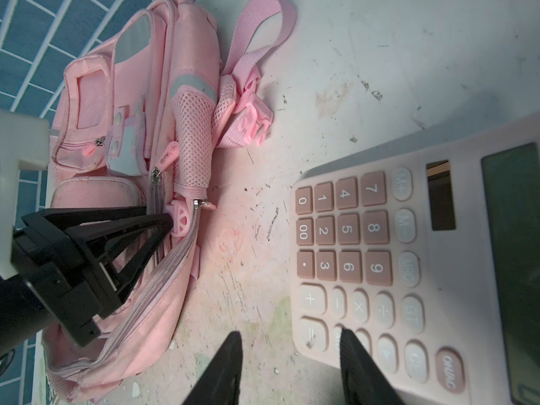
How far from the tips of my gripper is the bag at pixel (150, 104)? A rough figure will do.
It's 0.24 m.
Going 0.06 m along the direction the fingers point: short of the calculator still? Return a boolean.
false
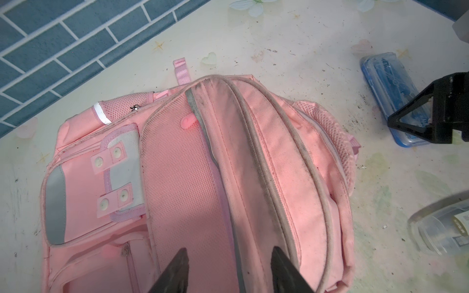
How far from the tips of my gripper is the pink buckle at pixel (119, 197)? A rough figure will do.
It's 0.19 m.
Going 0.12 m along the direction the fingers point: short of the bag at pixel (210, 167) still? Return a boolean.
false
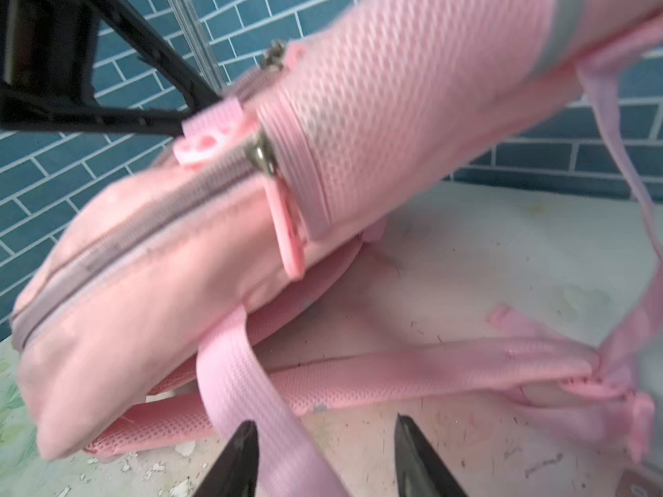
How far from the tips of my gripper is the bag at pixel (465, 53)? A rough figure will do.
It's 0.11 m.
